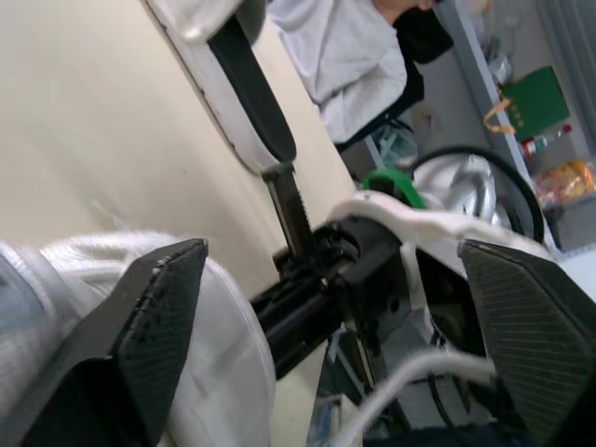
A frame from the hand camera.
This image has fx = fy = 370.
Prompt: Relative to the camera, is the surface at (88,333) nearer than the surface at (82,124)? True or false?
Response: True.

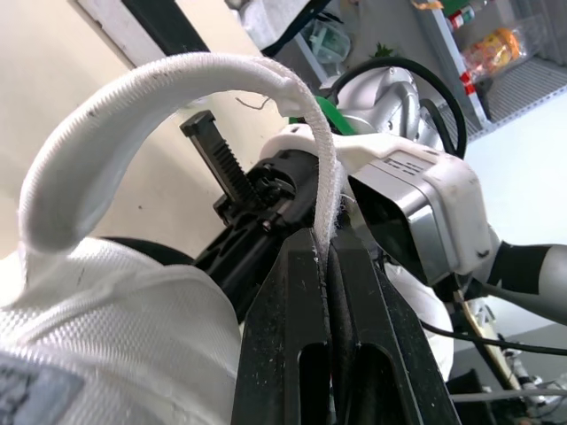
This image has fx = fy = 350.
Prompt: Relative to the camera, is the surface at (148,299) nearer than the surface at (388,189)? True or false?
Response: True.

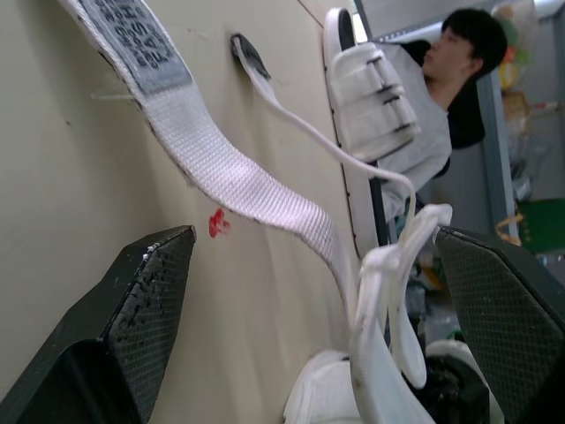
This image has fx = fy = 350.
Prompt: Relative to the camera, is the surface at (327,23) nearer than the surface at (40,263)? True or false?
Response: False.

